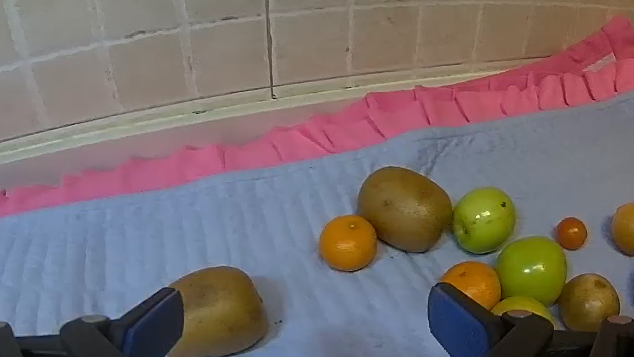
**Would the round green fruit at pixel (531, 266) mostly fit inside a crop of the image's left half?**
no

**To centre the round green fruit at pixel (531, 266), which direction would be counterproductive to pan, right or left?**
left

